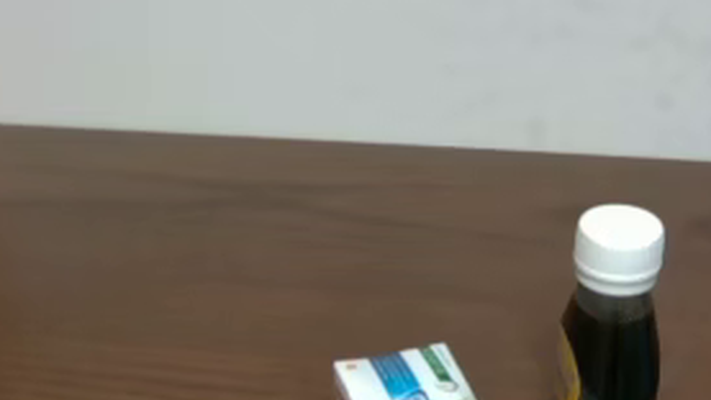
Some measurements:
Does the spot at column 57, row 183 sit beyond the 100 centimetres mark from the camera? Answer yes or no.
No.
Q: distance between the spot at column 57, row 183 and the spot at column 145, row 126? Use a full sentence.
The distance separating the spot at column 57, row 183 and the spot at column 145, row 126 is roughly 8.6 centimetres.
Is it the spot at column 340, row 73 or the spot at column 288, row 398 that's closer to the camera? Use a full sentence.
Comparing how far the spot at column 340, row 73 and the spot at column 288, row 398 are from the camera, the nearer is the spot at column 288, row 398.
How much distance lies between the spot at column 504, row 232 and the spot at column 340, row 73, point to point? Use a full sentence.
The direct distance between the spot at column 504, row 232 and the spot at column 340, row 73 works out to 17.7 centimetres.
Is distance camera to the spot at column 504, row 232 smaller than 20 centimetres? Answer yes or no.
No.
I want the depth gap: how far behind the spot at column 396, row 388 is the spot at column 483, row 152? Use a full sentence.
The depth of the spot at column 483, row 152 minus the depth of the spot at column 396, row 388 comes out to 28.0 centimetres.
